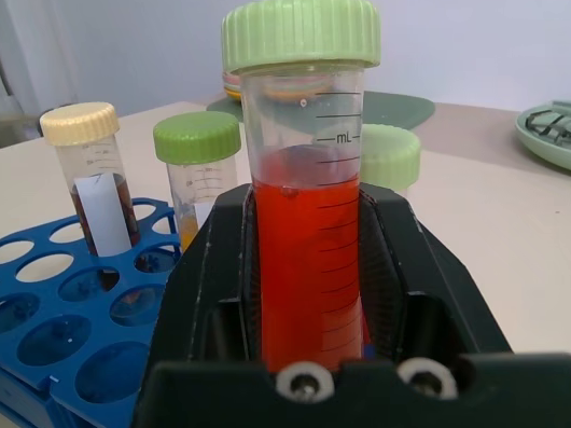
Question: Find the distance between the green cap at (x=302, y=33) and the camera. Use m.
Answer: 0.073 m

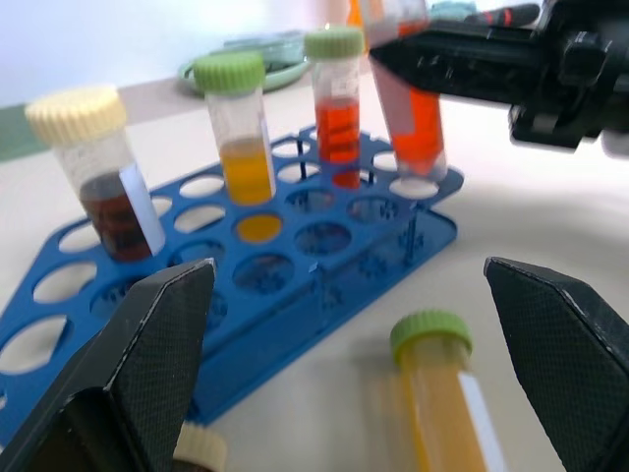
Question: Find the distance between the spot at pixel (x=272, y=421) and the camera. Use m.
Answer: 0.166 m

